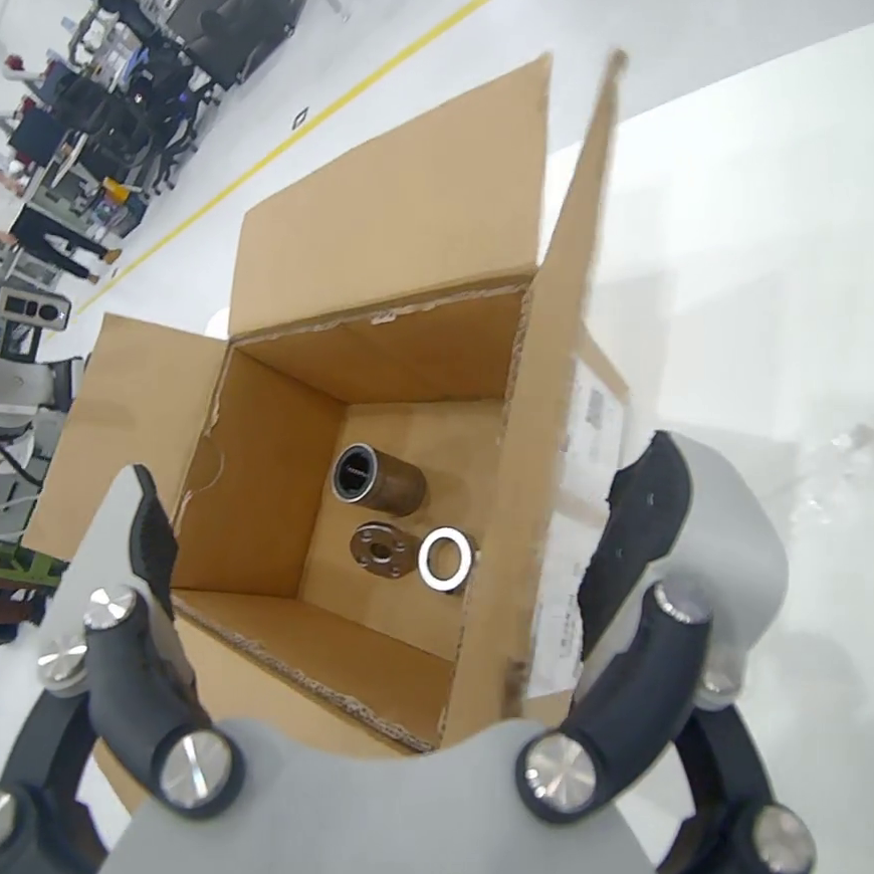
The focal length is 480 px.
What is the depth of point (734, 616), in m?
0.070
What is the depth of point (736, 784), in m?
0.065
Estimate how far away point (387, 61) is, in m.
2.194
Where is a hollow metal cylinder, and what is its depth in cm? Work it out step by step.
Pixel: (372, 480)
Endpoints: (333, 466), (424, 496)
Size in pixels = √((424 - 333)² + (496 - 466)²) = 96 px
Real size ≈ 8.5 cm
Distance from the camera = focal length · real size / size in pixels = 480 · 8.5 / 96 = 42.5 cm
